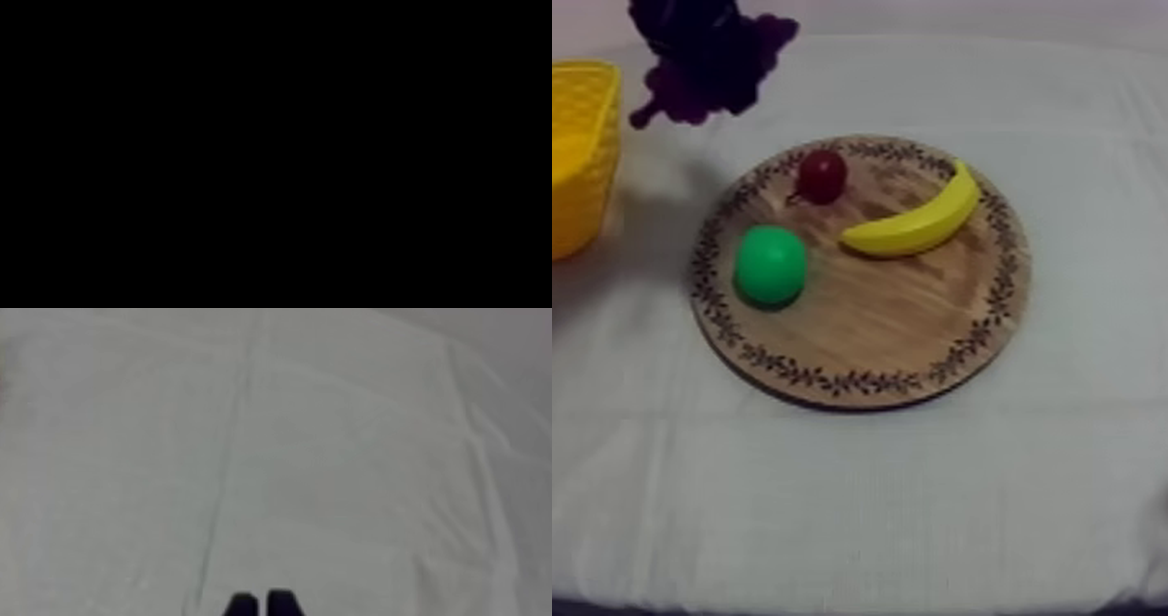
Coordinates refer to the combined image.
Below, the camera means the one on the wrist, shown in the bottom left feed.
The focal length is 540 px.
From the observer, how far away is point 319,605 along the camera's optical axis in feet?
1.002

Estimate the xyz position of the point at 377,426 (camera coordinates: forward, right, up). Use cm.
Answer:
(44.9, 8.6, 3.1)

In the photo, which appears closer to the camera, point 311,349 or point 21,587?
point 21,587

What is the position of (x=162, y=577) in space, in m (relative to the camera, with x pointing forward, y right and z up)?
(0.294, -0.065, -0.065)

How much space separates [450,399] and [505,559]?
0.667 feet

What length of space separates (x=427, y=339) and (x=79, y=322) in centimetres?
38.6

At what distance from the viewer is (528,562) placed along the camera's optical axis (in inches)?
14.85

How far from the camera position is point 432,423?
18.83 inches

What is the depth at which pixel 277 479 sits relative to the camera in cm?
37.4

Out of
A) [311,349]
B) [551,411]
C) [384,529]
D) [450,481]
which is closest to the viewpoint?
[384,529]

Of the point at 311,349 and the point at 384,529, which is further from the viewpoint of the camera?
the point at 311,349

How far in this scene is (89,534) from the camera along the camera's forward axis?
303mm

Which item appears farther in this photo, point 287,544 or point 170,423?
point 170,423

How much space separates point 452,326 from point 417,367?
0.396 feet

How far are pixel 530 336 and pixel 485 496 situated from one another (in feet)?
1.004

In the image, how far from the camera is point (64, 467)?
336mm

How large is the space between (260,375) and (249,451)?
98 mm

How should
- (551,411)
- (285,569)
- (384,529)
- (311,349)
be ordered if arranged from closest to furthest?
(285,569)
(384,529)
(311,349)
(551,411)

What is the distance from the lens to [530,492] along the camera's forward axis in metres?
0.446

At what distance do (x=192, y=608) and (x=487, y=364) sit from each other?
1.577 feet

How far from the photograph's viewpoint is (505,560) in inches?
14.67

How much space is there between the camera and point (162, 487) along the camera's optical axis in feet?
1.126

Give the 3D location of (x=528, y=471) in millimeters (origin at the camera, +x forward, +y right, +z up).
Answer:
(469, 241, -7)
